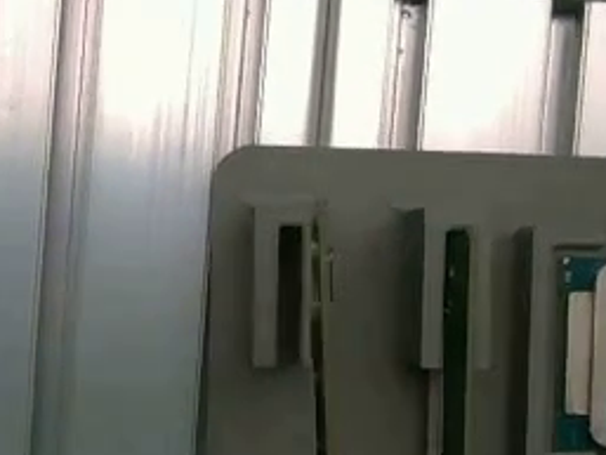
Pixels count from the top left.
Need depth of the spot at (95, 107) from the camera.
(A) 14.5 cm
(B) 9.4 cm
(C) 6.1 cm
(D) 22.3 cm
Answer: D
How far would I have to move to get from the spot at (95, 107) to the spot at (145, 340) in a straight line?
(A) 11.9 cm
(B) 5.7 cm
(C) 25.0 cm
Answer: B
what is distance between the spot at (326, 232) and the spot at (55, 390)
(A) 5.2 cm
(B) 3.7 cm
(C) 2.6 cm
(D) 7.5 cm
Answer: D
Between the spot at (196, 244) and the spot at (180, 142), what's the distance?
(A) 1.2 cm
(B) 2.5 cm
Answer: B
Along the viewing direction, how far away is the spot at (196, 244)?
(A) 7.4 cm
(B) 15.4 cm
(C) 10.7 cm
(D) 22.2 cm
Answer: D
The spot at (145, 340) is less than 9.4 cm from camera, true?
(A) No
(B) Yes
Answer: A
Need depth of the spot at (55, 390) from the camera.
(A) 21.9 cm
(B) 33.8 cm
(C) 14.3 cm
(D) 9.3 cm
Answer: A
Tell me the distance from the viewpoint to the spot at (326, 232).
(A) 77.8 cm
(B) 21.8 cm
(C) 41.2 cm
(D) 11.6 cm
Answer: B
